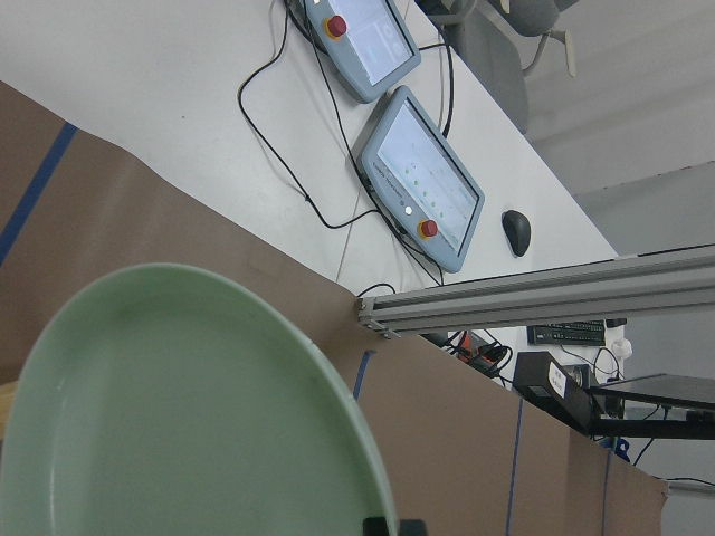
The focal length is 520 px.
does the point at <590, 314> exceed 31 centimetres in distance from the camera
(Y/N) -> Y
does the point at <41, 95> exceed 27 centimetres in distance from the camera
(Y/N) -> Y
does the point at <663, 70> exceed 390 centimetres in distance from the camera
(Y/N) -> N
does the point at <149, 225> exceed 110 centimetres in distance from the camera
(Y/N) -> N
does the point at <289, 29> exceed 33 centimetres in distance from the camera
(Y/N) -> Y
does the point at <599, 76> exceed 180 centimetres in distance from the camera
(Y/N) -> Y
